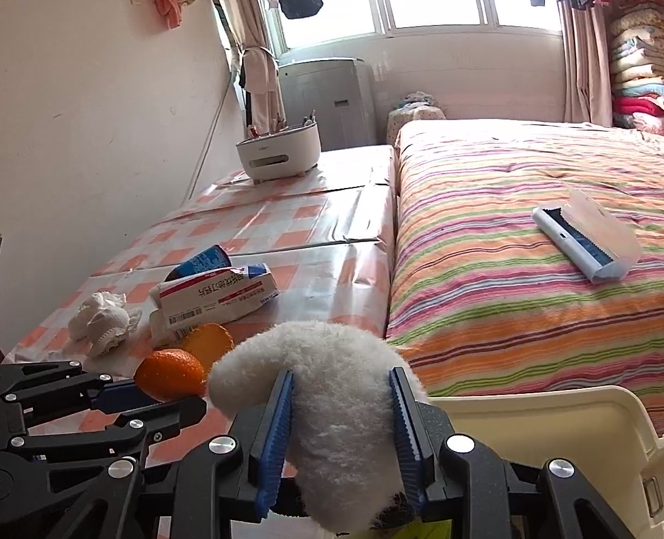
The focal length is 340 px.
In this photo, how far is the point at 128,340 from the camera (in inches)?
13.84

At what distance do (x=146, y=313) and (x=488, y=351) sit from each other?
1.313ft

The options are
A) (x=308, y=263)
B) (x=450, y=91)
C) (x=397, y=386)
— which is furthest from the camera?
(x=450, y=91)

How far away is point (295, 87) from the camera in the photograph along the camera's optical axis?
198.4 centimetres

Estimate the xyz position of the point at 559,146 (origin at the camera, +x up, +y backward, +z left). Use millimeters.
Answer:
(355, -751, -620)

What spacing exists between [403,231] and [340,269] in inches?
6.43

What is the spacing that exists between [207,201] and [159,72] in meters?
0.665

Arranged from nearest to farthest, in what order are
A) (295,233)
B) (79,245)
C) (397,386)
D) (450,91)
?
1. (397,386)
2. (295,233)
3. (79,245)
4. (450,91)

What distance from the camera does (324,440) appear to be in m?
0.098

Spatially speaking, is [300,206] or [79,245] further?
[79,245]

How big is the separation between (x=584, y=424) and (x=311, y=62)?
224.7 cm

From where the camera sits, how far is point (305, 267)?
41.6cm

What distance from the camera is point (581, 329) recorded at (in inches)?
9.20

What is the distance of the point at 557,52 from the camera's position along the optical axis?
1818mm

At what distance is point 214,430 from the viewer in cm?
22.4

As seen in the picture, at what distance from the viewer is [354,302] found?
332 millimetres

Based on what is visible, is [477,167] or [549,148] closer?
[477,167]

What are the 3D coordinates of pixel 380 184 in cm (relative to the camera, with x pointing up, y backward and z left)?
(16.6, -65.4, -9.4)

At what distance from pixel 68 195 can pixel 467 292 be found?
917 millimetres

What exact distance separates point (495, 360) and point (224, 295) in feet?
0.888

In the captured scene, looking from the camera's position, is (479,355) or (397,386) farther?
(479,355)

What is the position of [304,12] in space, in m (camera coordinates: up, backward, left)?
(1.397, -1.464, 0.156)

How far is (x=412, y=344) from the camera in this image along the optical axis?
0.291 m
